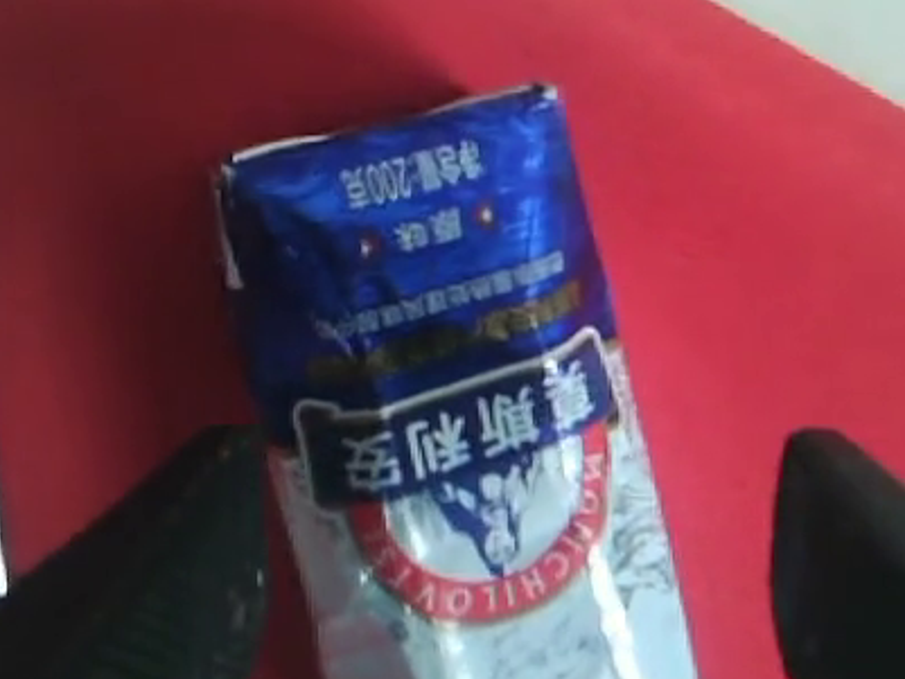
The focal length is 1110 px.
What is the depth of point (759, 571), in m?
0.203
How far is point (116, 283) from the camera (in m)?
0.168
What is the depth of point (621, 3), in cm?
19.0
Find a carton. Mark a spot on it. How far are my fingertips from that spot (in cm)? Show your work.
Where the fingertips would meet: pixel (511, 494), depth ≈ 12.0 cm
Carton: pixel (457, 382), depth ≈ 13.8 cm
Ahead = object depth - fingertip depth = 13.8 - 12.0 = 1.8 cm
Right of the fingertips ≈ -0.7 cm
Down from the fingertips ≈ -0.9 cm
Straight-line distance = √(ahead² + right² + down²) = √(1.8² + (-0.7)² + (-0.9)²) = 2.1 cm
